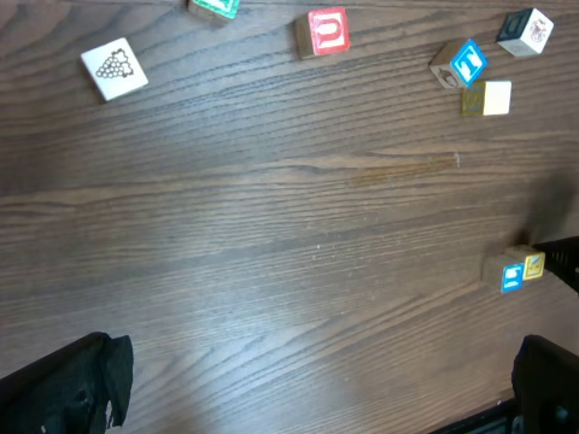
The off-center distance of the white cube seen at (526, 30) from the gripper centerline is 0.200 metres right.
From the hand camera's perspective, the white cube seen at (526, 30) is offset from the gripper centerline by 0.070 metres up.
Along the gripper's pointing direction, the white cube seen at (526, 30) lies ahead of the fingertips by 0.321 metres.
